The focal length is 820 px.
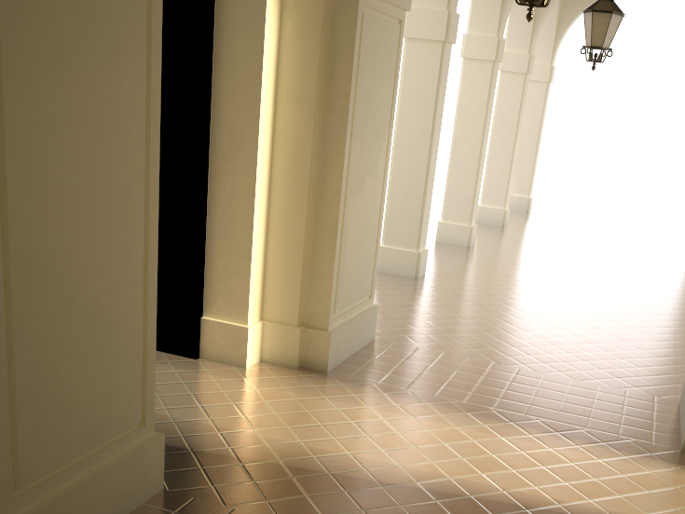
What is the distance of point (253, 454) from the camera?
6.22 meters

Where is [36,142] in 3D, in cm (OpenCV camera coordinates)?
(-146, -53, 412)

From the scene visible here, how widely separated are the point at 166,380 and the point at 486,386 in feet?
10.6

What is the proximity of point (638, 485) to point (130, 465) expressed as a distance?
13.0 feet

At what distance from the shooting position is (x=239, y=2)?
770cm

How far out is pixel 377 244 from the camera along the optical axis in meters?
9.37

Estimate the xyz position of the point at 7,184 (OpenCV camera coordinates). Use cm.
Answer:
(-155, -32, 397)

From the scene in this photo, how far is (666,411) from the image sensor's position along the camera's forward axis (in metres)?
8.14

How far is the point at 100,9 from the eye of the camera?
14.6 ft

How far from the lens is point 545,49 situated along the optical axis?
2319 centimetres

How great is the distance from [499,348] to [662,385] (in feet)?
6.34

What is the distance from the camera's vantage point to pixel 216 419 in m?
6.84

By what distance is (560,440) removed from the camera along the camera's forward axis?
23.2 ft

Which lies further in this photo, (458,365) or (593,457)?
(458,365)

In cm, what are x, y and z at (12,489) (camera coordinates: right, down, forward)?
(-172, 121, 421)

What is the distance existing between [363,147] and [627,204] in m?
23.7

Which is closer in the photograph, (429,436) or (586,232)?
(429,436)

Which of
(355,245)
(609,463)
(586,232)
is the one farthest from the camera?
(586,232)

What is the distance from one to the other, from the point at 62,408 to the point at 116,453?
0.67 m

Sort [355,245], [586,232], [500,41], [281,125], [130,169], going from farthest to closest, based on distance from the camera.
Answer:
[586,232] > [500,41] > [355,245] > [281,125] > [130,169]

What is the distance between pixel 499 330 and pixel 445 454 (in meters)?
4.34

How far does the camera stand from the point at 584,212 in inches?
1007

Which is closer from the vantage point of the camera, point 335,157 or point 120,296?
point 120,296
